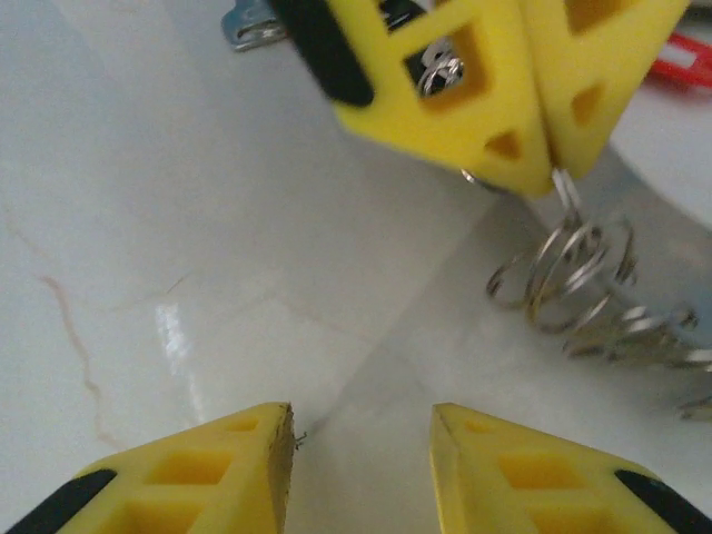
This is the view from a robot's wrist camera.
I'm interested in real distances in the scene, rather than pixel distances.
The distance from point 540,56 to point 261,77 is 10.7 cm.
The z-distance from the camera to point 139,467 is 6.5 cm.
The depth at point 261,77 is 14.0 cm.
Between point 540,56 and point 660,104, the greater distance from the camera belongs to point 660,104.
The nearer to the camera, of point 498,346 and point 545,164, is point 545,164.
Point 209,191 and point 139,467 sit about 8.0 cm from each other.
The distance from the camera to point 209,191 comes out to 12.6 cm.
